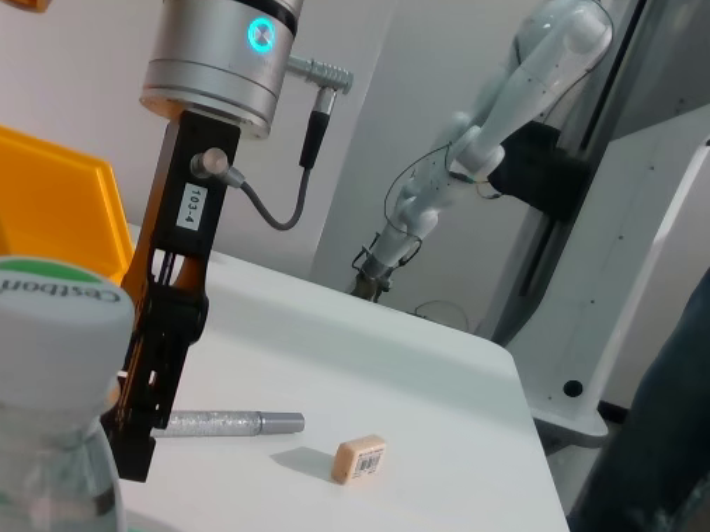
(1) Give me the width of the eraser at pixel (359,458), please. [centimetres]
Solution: Somewhere near 3.2cm.
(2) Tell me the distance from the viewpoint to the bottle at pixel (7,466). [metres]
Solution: Estimated at 0.153m.
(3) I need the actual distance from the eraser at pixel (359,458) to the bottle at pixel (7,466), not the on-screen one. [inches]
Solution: About 13.6in.
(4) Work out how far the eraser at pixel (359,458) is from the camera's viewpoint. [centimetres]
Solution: The camera is 47.8cm from the eraser at pixel (359,458).
